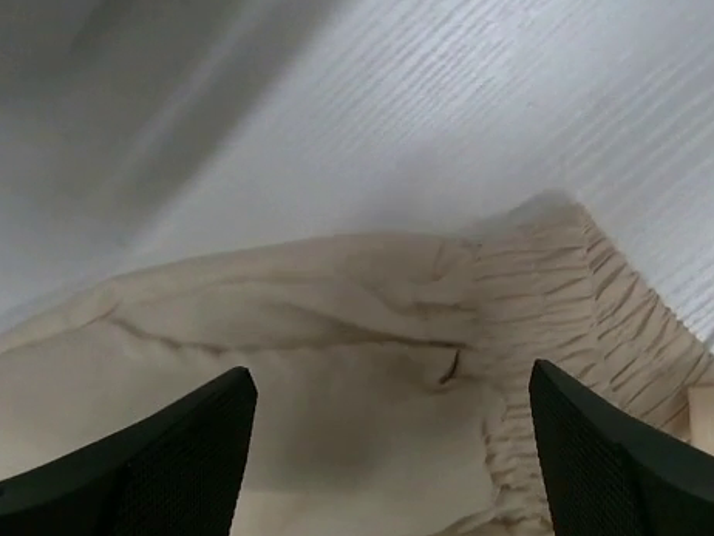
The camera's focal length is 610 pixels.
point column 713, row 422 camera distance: 0.165 metres
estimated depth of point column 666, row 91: 0.170 metres
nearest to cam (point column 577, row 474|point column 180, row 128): Point column 577, row 474
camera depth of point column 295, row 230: 0.207 metres
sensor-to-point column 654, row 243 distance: 0.180 metres
